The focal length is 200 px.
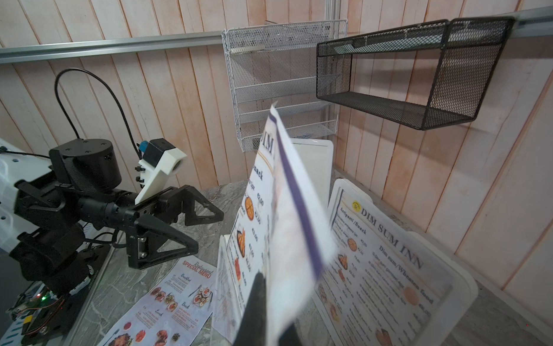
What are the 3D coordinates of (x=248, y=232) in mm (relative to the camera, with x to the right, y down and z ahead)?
(-21, 42, 151)

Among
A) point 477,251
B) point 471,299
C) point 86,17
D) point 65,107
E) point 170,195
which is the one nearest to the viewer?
point 471,299

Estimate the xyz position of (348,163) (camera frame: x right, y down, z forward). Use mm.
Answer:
(252, -32, 712)

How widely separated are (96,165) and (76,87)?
0.45 m

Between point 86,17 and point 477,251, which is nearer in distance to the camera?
point 477,251

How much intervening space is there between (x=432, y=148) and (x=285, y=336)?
52.6 cm

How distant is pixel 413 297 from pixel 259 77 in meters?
0.58

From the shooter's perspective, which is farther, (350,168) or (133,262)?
(350,168)

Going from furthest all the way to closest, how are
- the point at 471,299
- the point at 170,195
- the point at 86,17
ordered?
1. the point at 86,17
2. the point at 170,195
3. the point at 471,299

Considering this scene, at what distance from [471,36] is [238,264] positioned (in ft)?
1.27

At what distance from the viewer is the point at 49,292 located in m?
0.39

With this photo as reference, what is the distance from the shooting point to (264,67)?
23.06 inches

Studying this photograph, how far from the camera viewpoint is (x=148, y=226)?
0.761ft

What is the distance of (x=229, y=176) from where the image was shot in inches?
29.57

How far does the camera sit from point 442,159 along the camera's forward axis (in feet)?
1.44

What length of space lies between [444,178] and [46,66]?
3.217 ft

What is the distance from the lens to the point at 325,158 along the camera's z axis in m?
0.41

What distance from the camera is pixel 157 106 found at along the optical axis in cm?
58.7

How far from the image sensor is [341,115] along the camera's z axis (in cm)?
70.4

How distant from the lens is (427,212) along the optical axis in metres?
0.49

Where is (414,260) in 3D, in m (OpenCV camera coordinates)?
(0.126, 0.075, 0.189)

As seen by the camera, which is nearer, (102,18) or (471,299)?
(471,299)

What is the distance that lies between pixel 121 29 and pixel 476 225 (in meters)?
0.92
